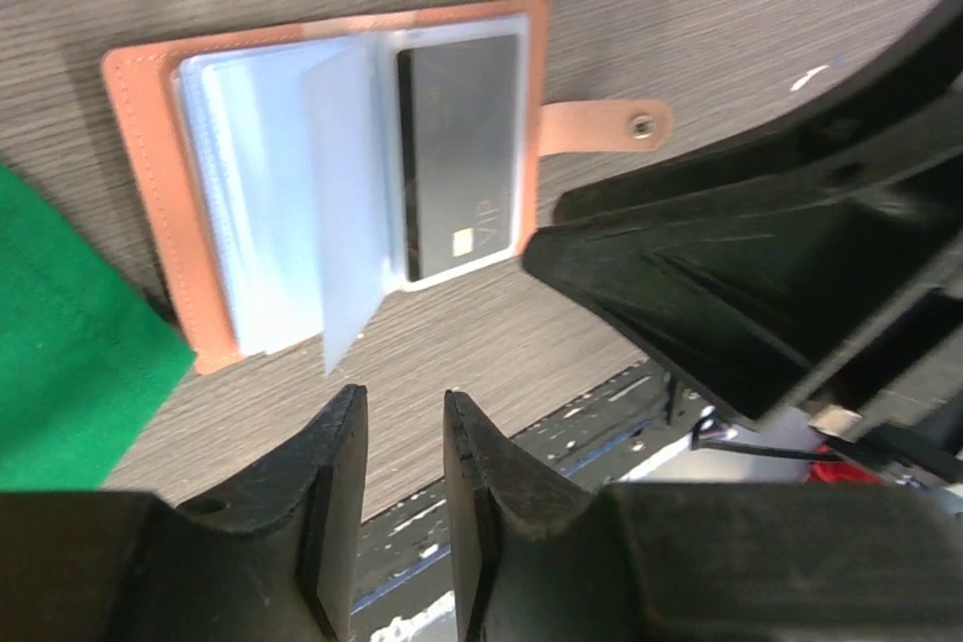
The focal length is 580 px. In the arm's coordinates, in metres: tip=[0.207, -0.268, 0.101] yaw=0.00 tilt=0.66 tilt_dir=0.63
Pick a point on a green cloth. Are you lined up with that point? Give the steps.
Green cloth: at (16, 361)
Going straight down, the gripper lands at: (290, 287)
Gap right in the image ≈ -0.086 m
Gap up in the image ≈ -0.003 m
Image right, in the arm's axes = (cos(yaw), sin(yaw)) = (cos(0.00), sin(0.00)) = (1.000, 0.000)
Image up, in the arm's axes = (-sin(yaw), cos(yaw)) = (0.000, 1.000)
Move = gap right · image right + gap up · image up = -0.086 · (1.000, 0.000) + (-0.003) · (0.000, 1.000) = (-0.086, -0.003) m
New position = tip + move = (0.207, -0.268) + (-0.086, -0.003) = (0.121, -0.271) m
Length of the move = √((-0.086)² + (-0.003)²) = 0.086 m
Lined up (within 0.02 m)? 0.086 ≥ 0.02, so no
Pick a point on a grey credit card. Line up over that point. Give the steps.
Grey credit card: at (456, 76)
Going straight down, the gripper lands at: (290, 287)
Gap right in the image ≈ 0.068 m
Gap up in the image ≈ 0.066 m
Image right, in the arm's axes = (cos(yaw), sin(yaw)) = (cos(0.00), sin(0.00)) = (1.000, 0.000)
Image up, in the arm's axes = (-sin(yaw), cos(yaw)) = (0.000, 1.000)
Move = gap right · image right + gap up · image up = 0.068 · (1.000, 0.000) + 0.066 · (0.000, 1.000) = (0.068, 0.066) m
New position = tip + move = (0.207, -0.268) + (0.068, 0.066) = (0.275, -0.202) m
Length of the move = √(0.068² + 0.066²) = 0.095 m
Lined up already (within 0.02 m)? 0.095 ≥ 0.02, so no
